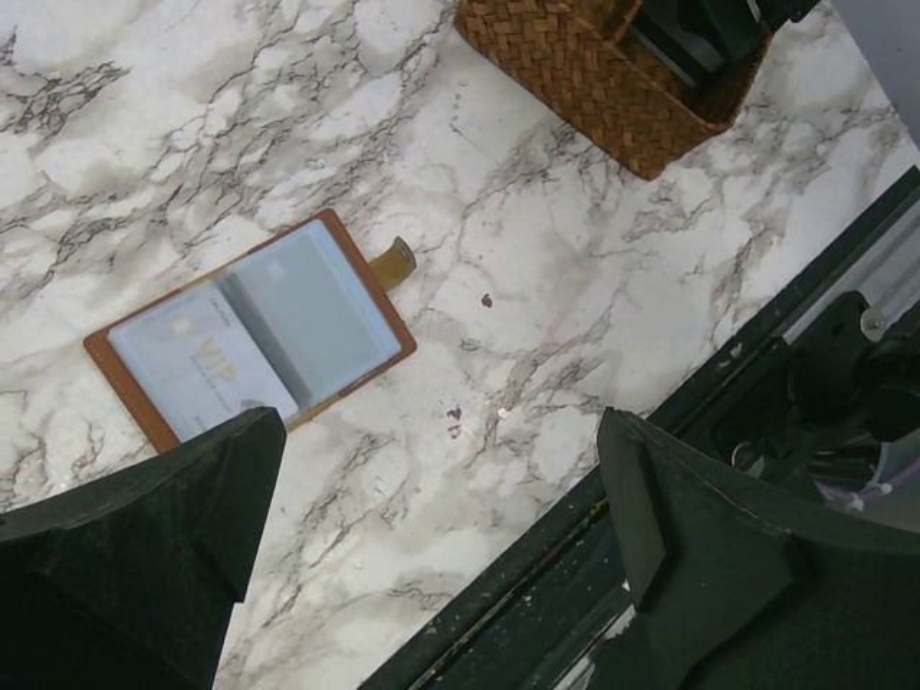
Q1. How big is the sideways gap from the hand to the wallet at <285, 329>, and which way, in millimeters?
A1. 98mm to the left, more or less.

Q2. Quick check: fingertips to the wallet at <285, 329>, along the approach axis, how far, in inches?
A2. That'd be 5.5in.

